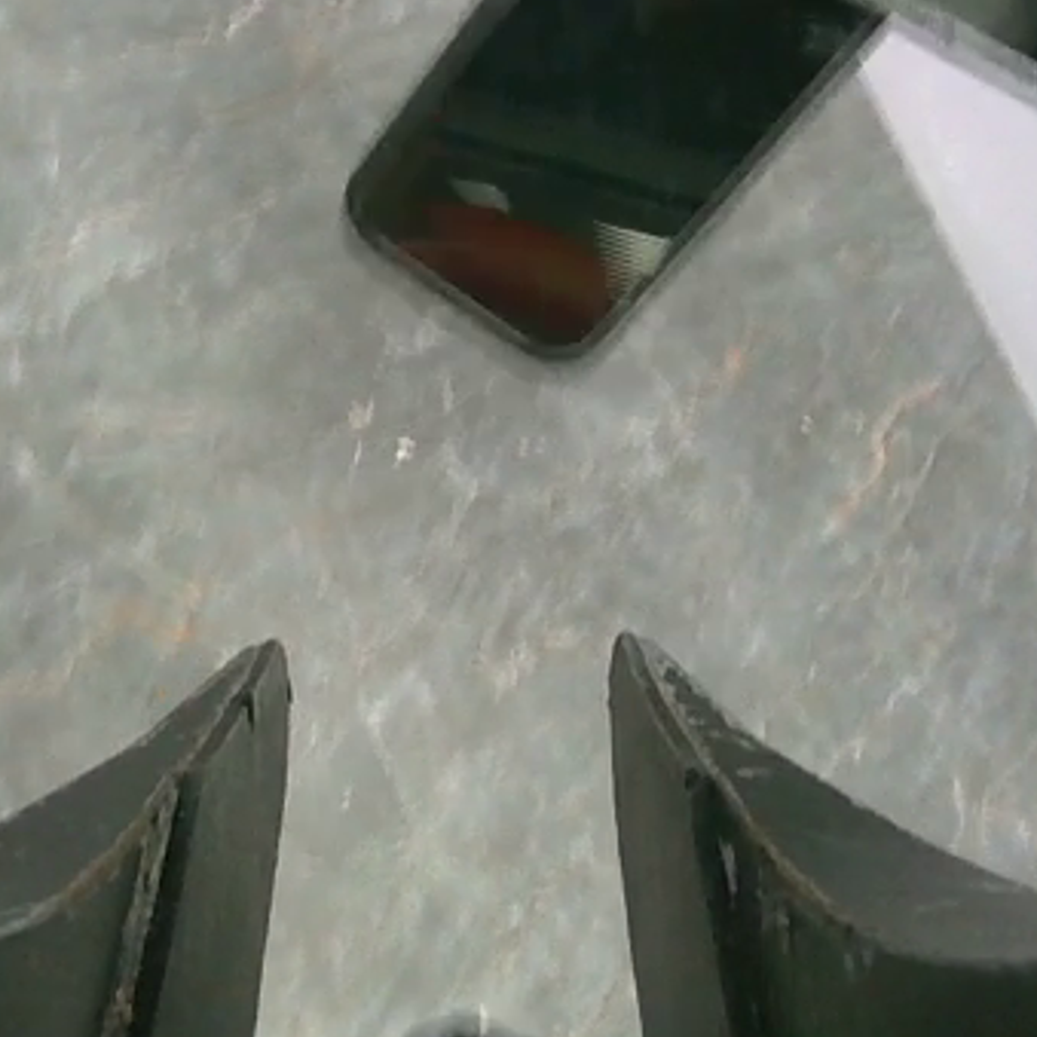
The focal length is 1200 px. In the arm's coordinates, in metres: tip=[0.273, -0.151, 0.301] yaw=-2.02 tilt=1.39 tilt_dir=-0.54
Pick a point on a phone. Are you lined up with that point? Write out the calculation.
Phone: pixel (640, 53)
Going straight down, the gripper lands at: (14, 958)
Error right in the image ≈ 0.056 m
Error up in the image ≈ 0.159 m
Image right, in the arm's axes = (cos(yaw), sin(yaw)) = (cos(-2.02), sin(-2.02)) = (-0.434, -0.901)
Image up, in the arm's axes = (-sin(yaw), cos(yaw)) = (0.901, -0.434)
Move = error right × image right + error up × image up = 0.056 × (-0.434, -0.901) + 0.159 × (0.901, -0.434) = (0.119, -0.119) m
Target = tip + move = (0.273, -0.151) + (0.119, -0.119) = (0.392, -0.270) m
Distance to move = √(0.119² + (-0.119)²) = 0.168 m
Lined up (within 0.02 m)? 0.168 ≥ 0.02, so no
